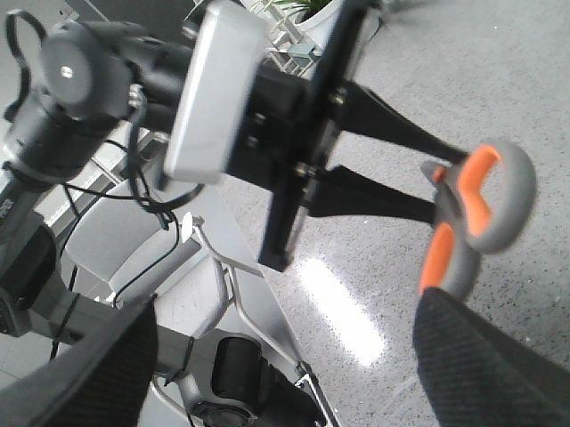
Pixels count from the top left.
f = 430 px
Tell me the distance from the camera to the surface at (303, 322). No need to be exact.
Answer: 54 centimetres.
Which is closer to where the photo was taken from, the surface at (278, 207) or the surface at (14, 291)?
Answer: The surface at (278, 207).
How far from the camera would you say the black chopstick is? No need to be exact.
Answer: Not found.
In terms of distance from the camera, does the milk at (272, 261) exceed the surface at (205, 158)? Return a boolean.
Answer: Not in view.
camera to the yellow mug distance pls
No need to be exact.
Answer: Not in view.
